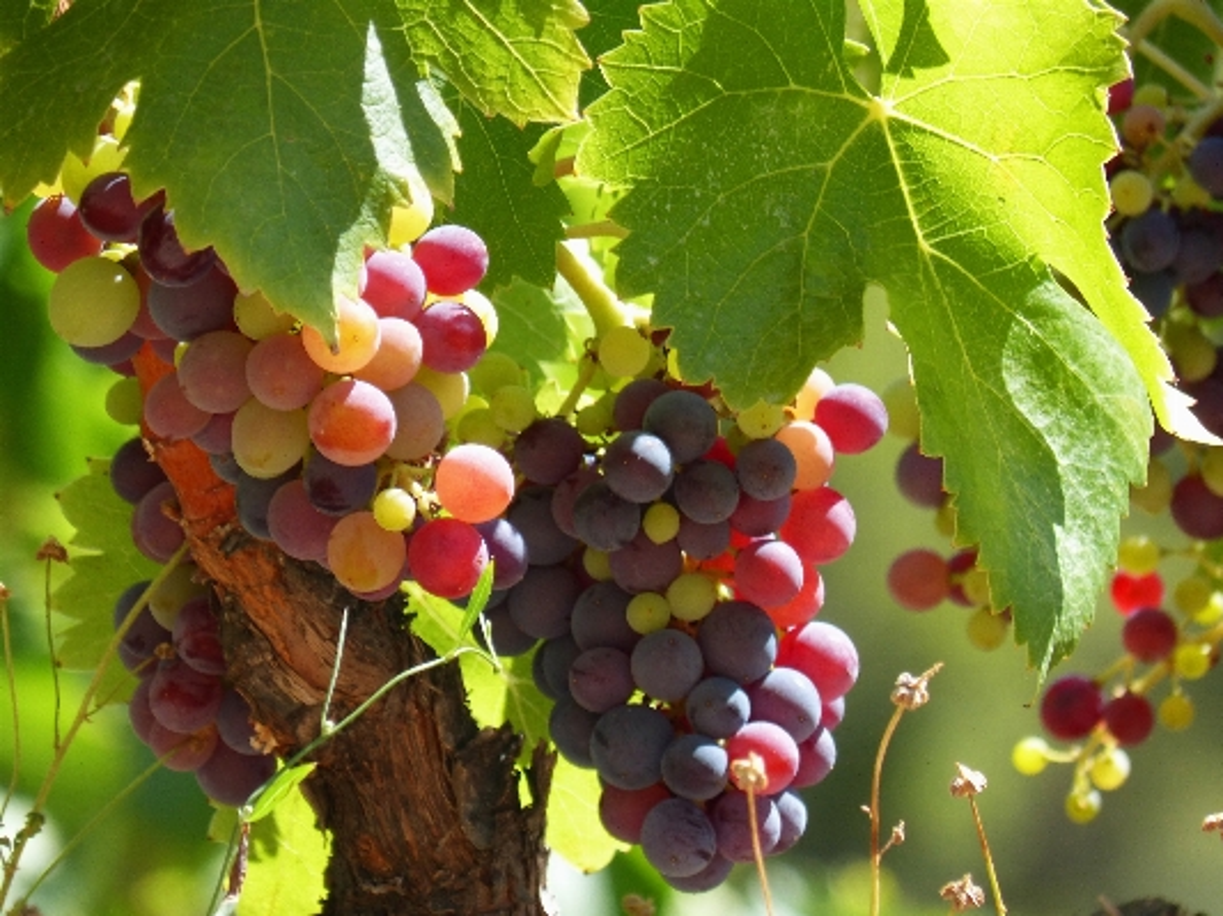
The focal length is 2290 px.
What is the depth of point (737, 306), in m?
0.427
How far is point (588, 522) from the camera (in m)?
0.427
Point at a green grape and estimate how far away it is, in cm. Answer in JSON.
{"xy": [92, 301], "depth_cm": 39.6}
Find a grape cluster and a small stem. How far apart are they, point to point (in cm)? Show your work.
Grape cluster: at (684, 609), depth ≈ 43.7 cm
Small stem: at (51, 655), depth ≈ 45.4 cm
Offset in the image plane ≈ 12.5 cm
Depth offset = 45.4 − 43.7 = 1.7 cm
Straight-line distance = √(offset in the image plane² + depth offset²) = √(12.5² + 1.7²) = 12.6 cm
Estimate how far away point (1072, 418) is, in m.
0.438
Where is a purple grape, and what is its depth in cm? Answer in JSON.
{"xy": [629, 747], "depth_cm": 43.0}
